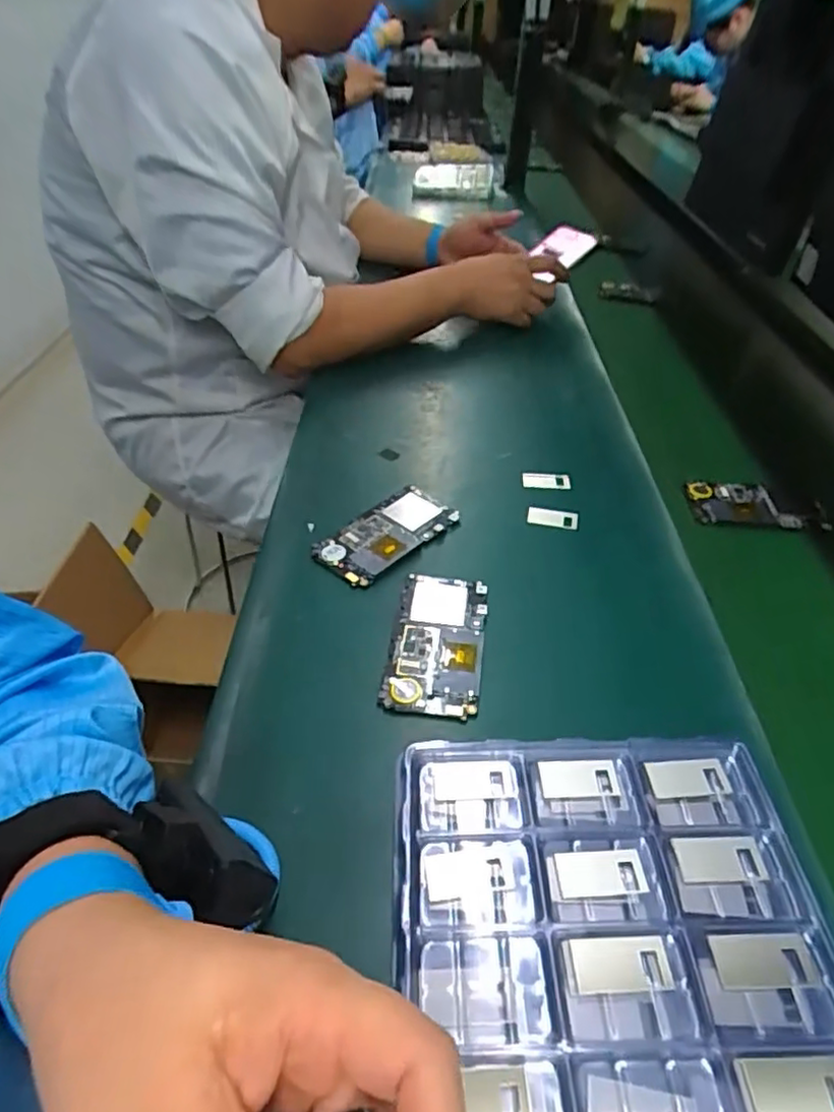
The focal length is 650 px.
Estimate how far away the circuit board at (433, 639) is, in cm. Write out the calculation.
Opposite edges: (444, 578), (426, 716)
Real size ≈ 10.0 cm
Size in pixels = √((444 − 426)² + (716 − 578)²) = 139 px
Depth = focal length × real size ÷ size in pixels = 650 × 10.0 ÷ 139 = 46.8 cm
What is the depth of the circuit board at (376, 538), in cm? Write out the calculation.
Opposite edges: (332, 572), (439, 503)
Real size ≈ 11.0 cm
Size in pixels = √((439 − 332)² + (572 − 503)²) = 127 px
Depth = focal length × real size ÷ size in pixels = 650 × 11.0 ÷ 127 = 56.3 cm
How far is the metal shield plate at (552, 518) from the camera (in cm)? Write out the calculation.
Opposite edges: (527, 515), (578, 522)
Real size ≈ 4.6 cm
Size in pixels = √((578 − 527)² + (522 − 515)²) = 51 px
Depth = focal length × real size ÷ size in pixels = 650 × 4.6 ÷ 51 = 58.6 cm
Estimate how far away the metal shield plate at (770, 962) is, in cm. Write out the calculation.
Opposite edges: (713, 963), (813, 960)
Real size ≈ 4.6 cm
Size in pixels = √((813 − 713)² + (963 − 960)²) = 100 px
Depth = focal length × real size ÷ size in pixels = 650 × 4.6 ÷ 100 = 29.9 cm
